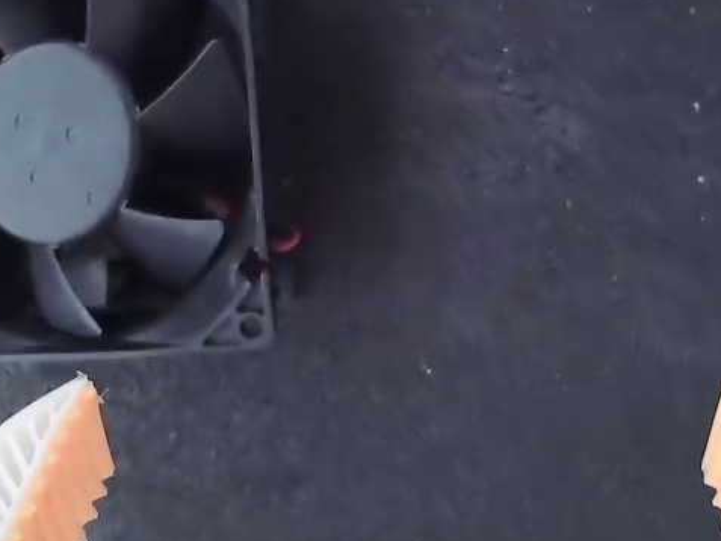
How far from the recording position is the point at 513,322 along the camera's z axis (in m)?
0.199

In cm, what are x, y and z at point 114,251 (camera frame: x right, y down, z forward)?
(-5.2, -0.4, 17.0)

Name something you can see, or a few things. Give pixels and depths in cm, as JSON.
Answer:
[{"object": "fan", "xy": [77, 138], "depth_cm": 16.0}]

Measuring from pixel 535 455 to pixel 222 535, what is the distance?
87mm

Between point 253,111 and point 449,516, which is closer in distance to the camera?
point 253,111

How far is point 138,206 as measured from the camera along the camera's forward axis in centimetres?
16.7

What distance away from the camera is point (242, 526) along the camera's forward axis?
0.215 metres

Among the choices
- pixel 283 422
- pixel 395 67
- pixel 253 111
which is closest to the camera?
pixel 253 111

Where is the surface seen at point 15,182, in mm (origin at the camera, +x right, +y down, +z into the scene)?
(-74, -19, 163)

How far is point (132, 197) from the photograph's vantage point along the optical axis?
0.543ft

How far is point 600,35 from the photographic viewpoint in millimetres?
182

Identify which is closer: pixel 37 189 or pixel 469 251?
pixel 37 189

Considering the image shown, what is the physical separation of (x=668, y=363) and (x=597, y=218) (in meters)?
0.043

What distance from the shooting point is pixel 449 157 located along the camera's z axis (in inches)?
7.49

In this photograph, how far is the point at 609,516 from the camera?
21.1 centimetres

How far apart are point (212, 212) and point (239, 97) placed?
0.024 meters

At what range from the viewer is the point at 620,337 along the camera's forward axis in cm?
19.9

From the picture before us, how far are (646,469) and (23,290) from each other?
16.4cm
